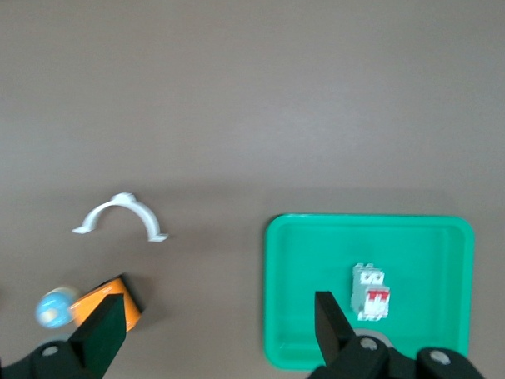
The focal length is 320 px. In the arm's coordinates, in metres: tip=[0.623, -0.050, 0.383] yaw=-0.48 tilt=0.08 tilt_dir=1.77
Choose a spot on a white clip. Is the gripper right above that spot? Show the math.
White clip: at (125, 200)
Spot straight below the gripper: (244, 203)
Gap right in the image ≈ -0.199 m
Gap up in the image ≈ 0.008 m
Image right, in the arm's axes = (cos(yaw), sin(yaw)) = (cos(-0.48), sin(-0.48)) = (0.887, -0.462)
Image up, in the arm's axes = (-sin(yaw), cos(yaw)) = (0.462, 0.887)
Move = gap right * image right + gap up * image up = -0.199 * (0.887, -0.462) + 0.008 * (0.462, 0.887) = (-0.173, 0.099) m
Target = tip + move = (0.623, -0.050) + (-0.173, 0.099) = (0.450, 0.049) m
Distance to move = sqrt((-0.173)^2 + 0.099^2) = 0.199 m
Lined up (within 0.02 m)? 0.199 >= 0.02, so no
